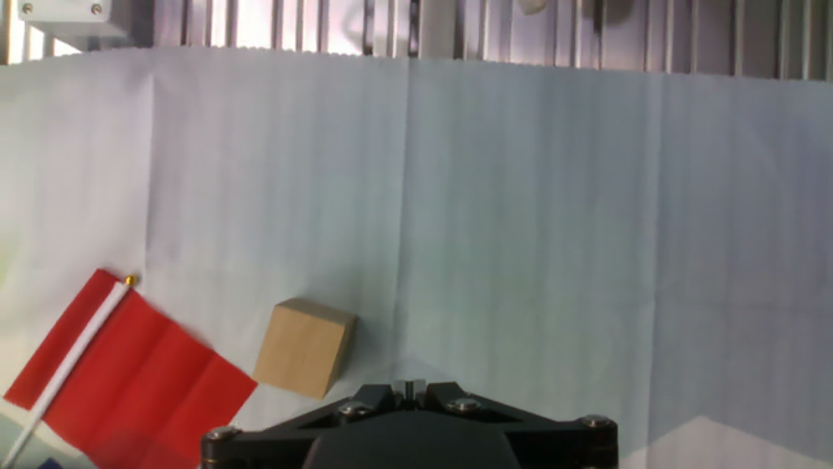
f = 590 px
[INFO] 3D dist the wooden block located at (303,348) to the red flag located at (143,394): 0.166 m.
